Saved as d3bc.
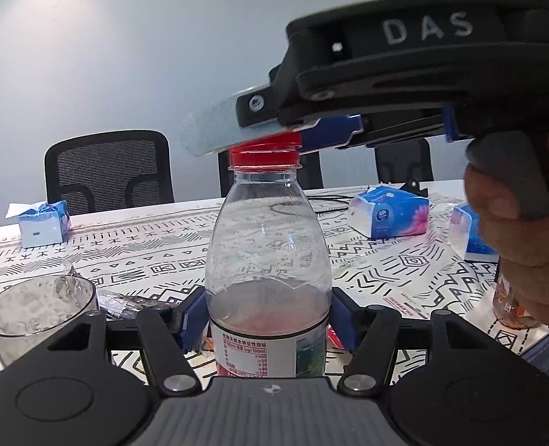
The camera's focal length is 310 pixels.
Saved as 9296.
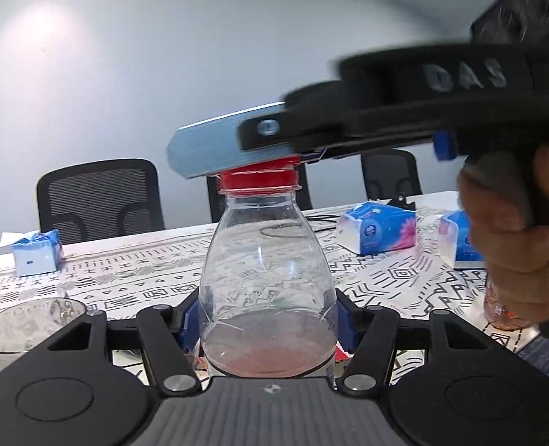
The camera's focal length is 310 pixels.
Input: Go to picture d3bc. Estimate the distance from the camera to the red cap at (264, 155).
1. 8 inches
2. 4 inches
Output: 2.
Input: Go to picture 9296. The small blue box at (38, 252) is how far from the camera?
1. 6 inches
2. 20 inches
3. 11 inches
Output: 2.
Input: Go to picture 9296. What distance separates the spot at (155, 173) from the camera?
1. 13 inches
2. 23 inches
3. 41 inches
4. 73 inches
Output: 3.
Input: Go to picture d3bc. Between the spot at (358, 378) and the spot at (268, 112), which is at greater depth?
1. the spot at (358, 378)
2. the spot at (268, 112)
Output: 2.
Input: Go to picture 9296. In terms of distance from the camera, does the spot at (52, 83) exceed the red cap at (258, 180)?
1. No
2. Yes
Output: 2.
